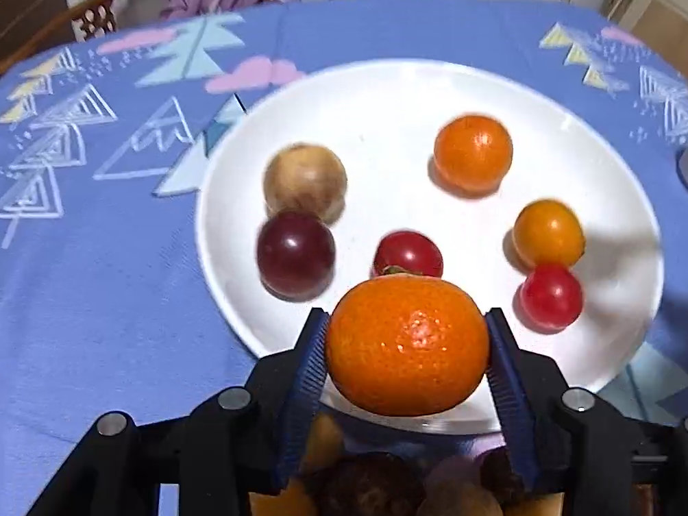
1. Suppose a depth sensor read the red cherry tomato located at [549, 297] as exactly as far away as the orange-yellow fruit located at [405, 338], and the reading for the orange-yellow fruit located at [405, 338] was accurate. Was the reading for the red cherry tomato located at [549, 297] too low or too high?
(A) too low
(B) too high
(A)
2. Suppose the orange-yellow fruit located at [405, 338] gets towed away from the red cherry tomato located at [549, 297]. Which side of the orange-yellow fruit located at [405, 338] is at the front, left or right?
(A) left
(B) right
(A)
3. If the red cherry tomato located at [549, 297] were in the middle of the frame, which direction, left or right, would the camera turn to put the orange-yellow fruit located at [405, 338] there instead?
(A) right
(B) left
(B)
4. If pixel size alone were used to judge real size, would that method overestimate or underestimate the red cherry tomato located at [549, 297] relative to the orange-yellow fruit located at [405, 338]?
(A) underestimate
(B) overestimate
(A)
